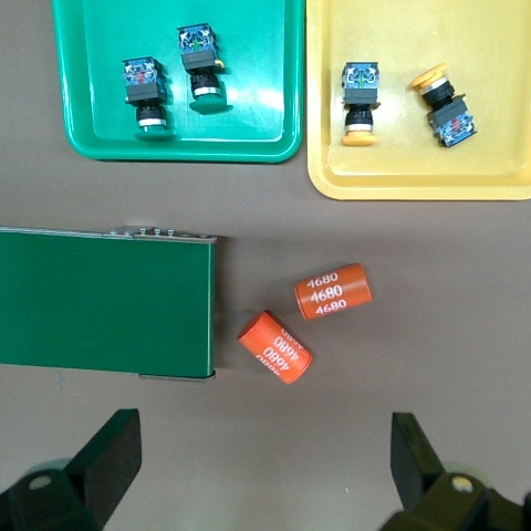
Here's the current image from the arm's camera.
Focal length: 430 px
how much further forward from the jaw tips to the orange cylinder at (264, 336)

31.3 cm

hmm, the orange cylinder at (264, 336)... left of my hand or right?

Left

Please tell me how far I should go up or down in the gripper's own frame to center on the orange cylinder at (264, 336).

Down 5.5 cm

